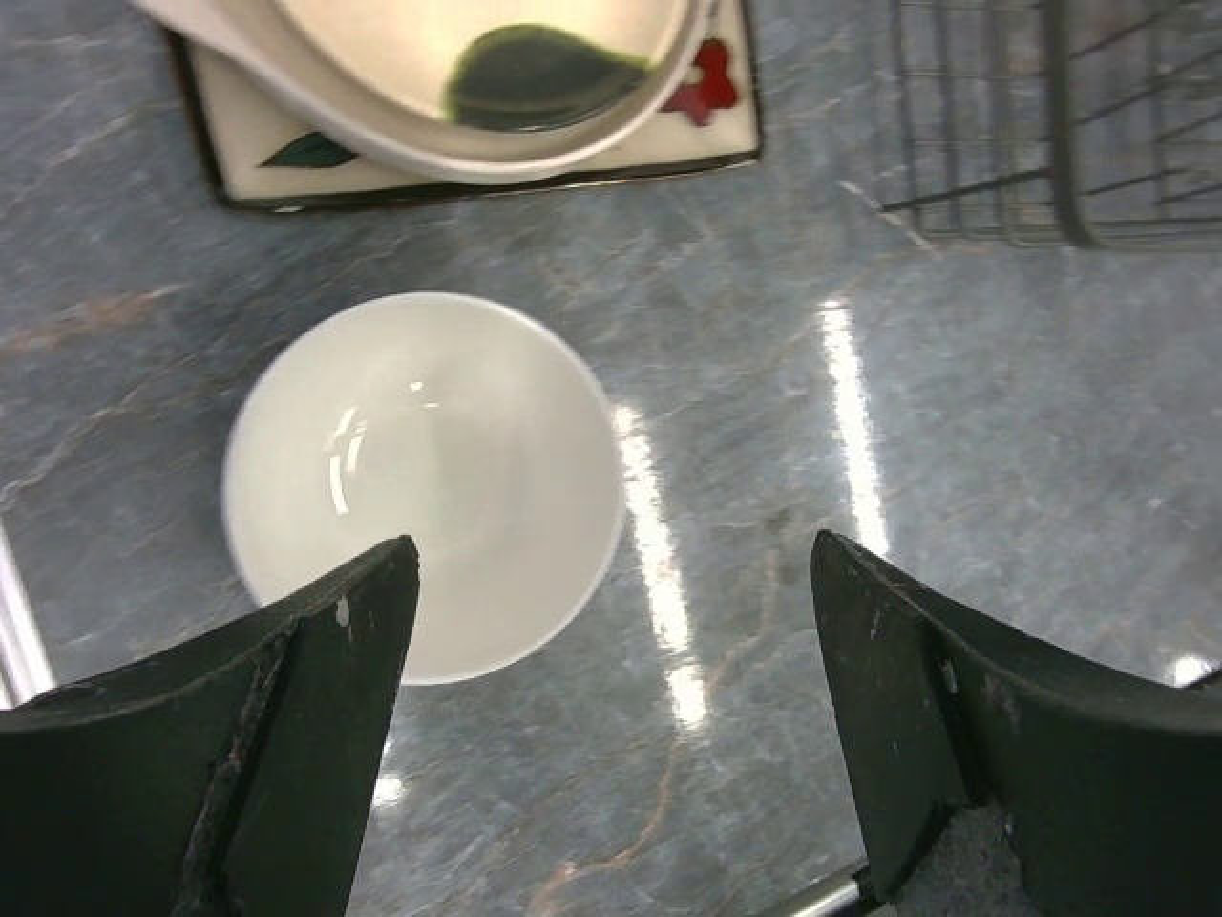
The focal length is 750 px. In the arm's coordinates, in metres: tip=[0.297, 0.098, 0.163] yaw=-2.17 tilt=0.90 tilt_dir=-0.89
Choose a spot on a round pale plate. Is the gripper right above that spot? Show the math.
Round pale plate: pixel (434, 419)
Spot straight below the gripper: (494, 501)
Gap right in the image ≈ -0.021 m
Gap up in the image ≈ 0.031 m
Image right, in the arm's axes = (cos(yaw), sin(yaw)) = (cos(-2.17), sin(-2.17)) = (-0.564, -0.826)
Image up, in the arm's axes = (-sin(yaw), cos(yaw)) = (0.826, -0.564)
Move = gap right × image right + gap up × image up = -0.021 × (-0.564, -0.826) + 0.031 × (0.826, -0.564) = (0.037, 0.000) m
Target = tip + move = (0.297, 0.098) + (0.037, 0.000) = (0.334, 0.098) m
Distance to move = √(0.037² + 0.000²) = 0.037 m
Lined up (within 0.02 m)? 0.037 ≥ 0.02, so no
